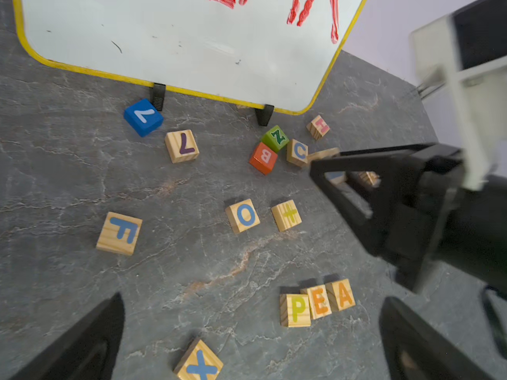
<question>Working up from the photo's lower edge, would the block located at <198, 368> be met sooner than the blue cube located at <143, 117>?</question>
<answer>Yes</answer>
<question>Which image direction, right or left, takes a centred tool toward the yellow-rimmed whiteboard located at <175, 12>?</question>
<answer>Left</answer>
<question>After a top-bottom mirror of this image, would the part of the yellow-rimmed whiteboard located at <175, 12> sit in the left or right half?</question>
<answer>Left</answer>
